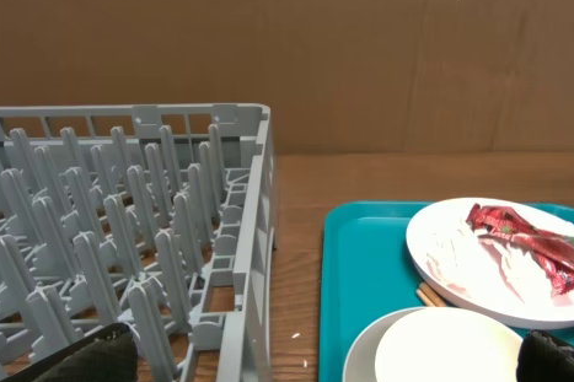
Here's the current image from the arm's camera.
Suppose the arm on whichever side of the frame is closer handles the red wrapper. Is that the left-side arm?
no
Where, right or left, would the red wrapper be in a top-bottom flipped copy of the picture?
right
